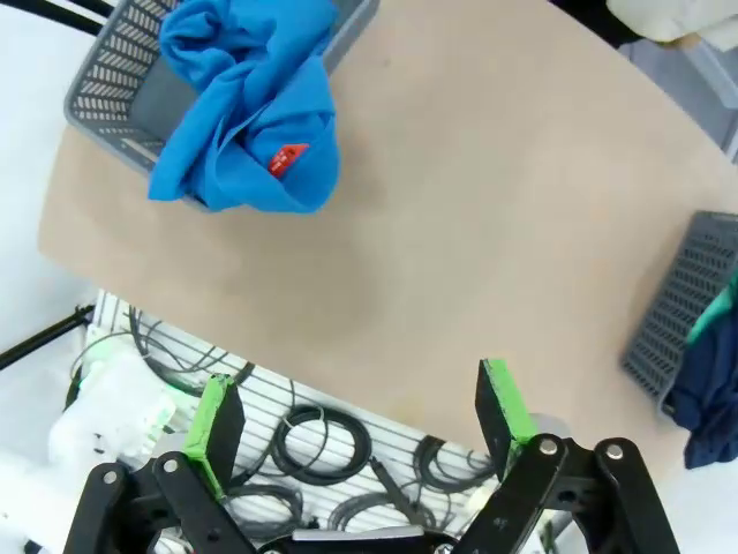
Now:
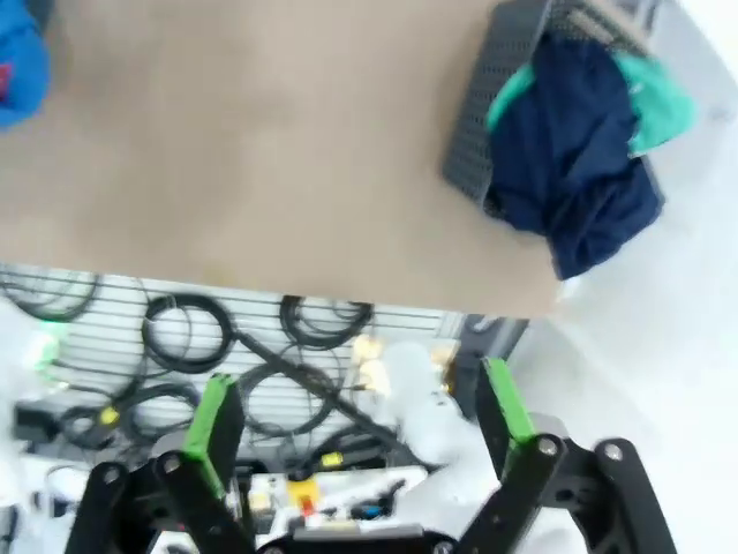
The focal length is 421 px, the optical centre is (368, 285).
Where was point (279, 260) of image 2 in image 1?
[461, 411]
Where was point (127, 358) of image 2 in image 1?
[249, 451]
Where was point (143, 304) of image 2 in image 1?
[287, 406]
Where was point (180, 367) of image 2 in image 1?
[298, 475]
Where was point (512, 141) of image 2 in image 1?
[706, 354]
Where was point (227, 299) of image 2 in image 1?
[374, 426]
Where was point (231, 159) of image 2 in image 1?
[454, 309]
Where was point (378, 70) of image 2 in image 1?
[597, 259]
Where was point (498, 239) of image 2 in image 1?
[640, 424]
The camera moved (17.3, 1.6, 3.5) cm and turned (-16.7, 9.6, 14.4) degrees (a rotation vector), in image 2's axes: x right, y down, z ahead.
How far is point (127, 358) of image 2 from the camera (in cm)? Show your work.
In image 1: (249, 451)
Lens distortion: too large to triangulate
Depth ≈ 72.0 cm
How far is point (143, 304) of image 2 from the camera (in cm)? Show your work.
In image 1: (287, 406)
Lens distortion: too large to triangulate
Depth ≈ 68.3 cm
